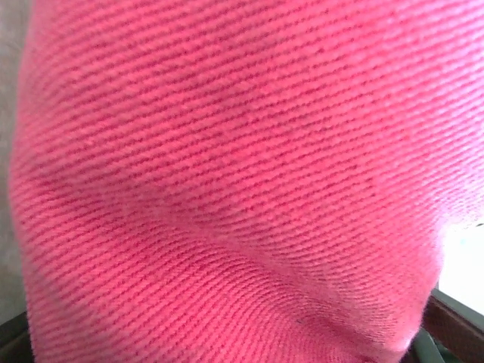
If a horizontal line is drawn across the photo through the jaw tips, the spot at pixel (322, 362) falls below it.
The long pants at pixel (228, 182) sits 0.054m from the gripper's fingertips.
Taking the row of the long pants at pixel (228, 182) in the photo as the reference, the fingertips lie below it.
